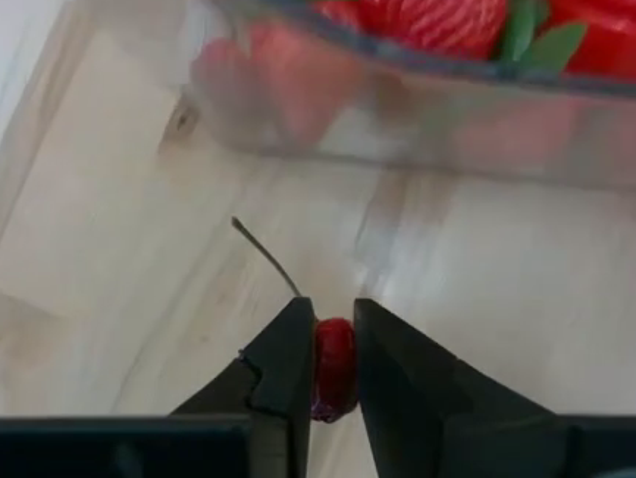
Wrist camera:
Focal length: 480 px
**Which is farther away in this picture, the small red cherry at pixel (332, 364) or the spot at pixel (366, 278)? Reply in plain English.**
The spot at pixel (366, 278) sits farther back.

**closest to cam between the spot at pixel (389, 468) and the thin stem at pixel (265, 252)? Reply in plain English.**
That would be the spot at pixel (389, 468).

**So which is further, the spot at pixel (297, 346) or the spot at pixel (71, 138)? Reply in plain English.**
Farther: the spot at pixel (71, 138)

**Camera distance of the spot at pixel (47, 186)? (Unit: mm) Reply in plain English.**
The depth is 134 millimeters.

